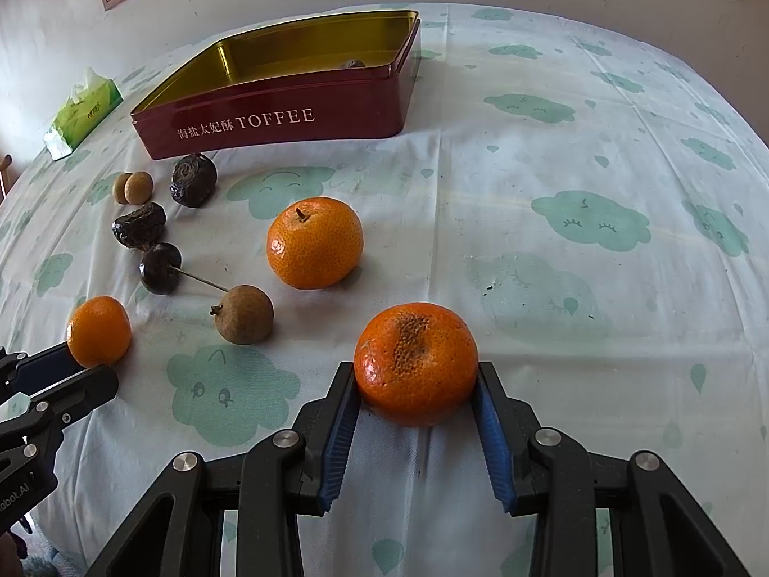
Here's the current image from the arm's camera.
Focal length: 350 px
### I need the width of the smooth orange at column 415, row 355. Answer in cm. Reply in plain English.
It measures about 3.9 cm.

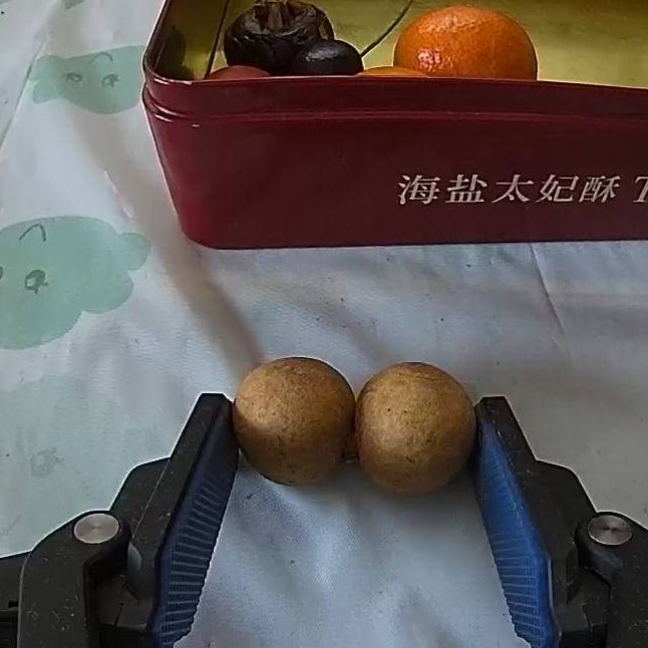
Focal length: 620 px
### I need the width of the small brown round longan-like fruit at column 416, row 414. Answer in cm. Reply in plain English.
It measures about 2.2 cm.

